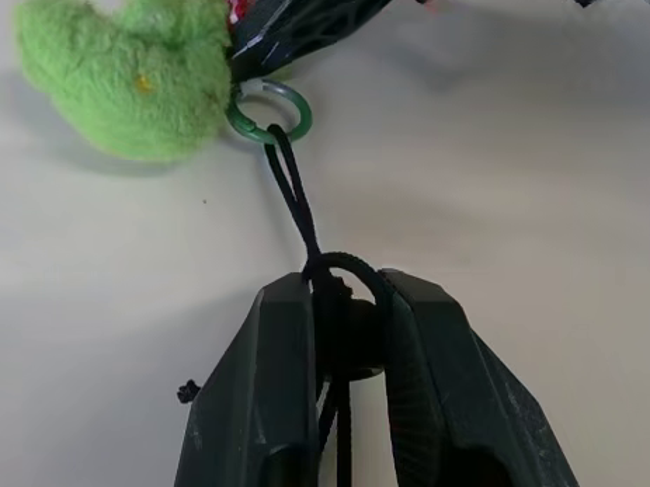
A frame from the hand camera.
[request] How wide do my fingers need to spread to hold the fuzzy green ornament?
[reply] 1.7 inches
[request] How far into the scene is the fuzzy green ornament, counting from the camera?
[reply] 4.5 inches
